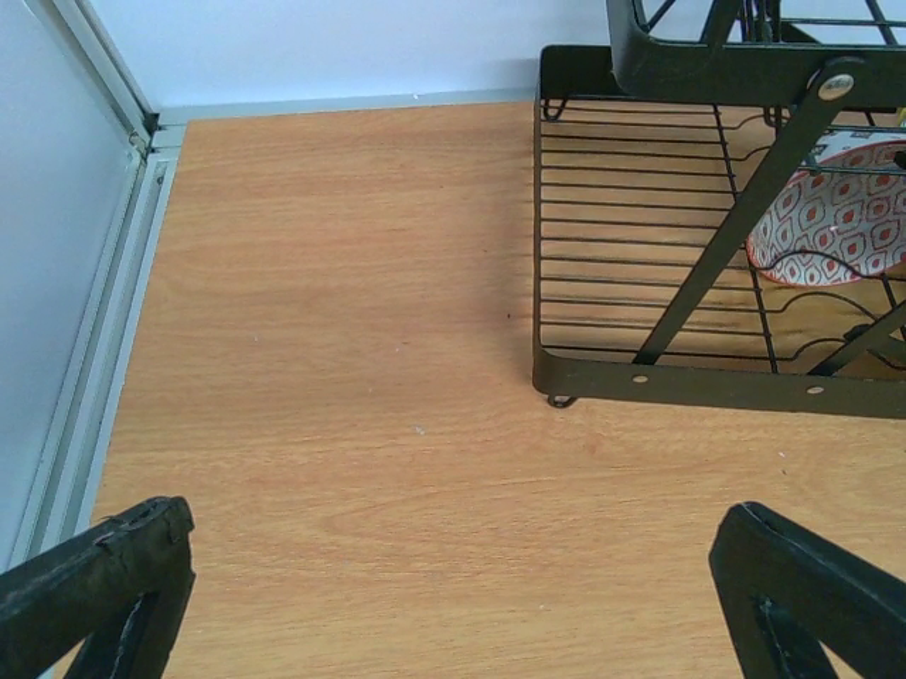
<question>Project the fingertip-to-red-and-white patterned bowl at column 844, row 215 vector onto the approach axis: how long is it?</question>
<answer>12 in.</answer>
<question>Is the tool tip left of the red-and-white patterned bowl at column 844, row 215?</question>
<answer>Yep.</answer>
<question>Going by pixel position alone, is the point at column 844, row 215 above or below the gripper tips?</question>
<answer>Above.</answer>
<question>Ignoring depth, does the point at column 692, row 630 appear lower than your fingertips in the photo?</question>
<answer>Yep.</answer>
